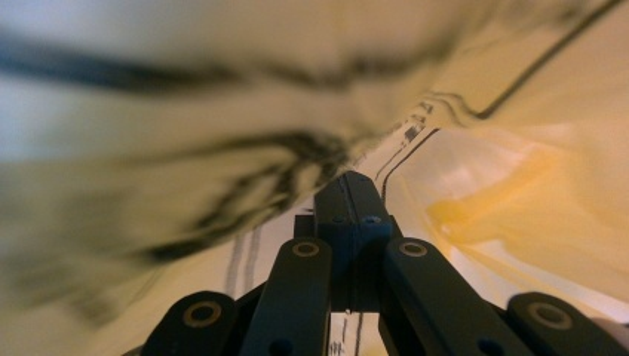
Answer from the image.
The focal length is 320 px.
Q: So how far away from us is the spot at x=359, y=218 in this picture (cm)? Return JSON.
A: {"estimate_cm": 8.5}
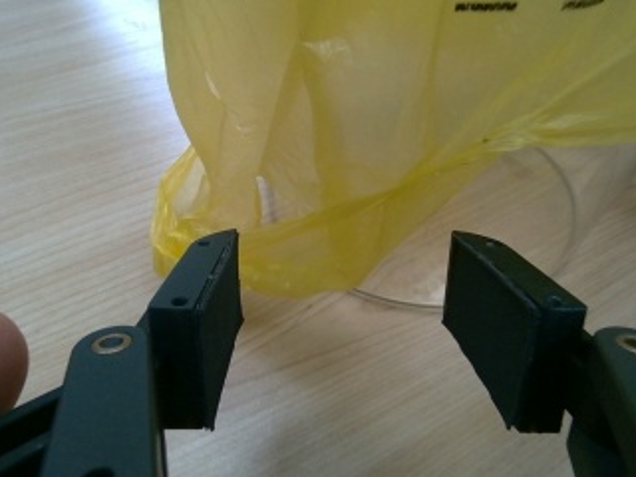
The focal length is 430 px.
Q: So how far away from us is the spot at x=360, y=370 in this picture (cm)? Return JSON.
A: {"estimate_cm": 14.4}
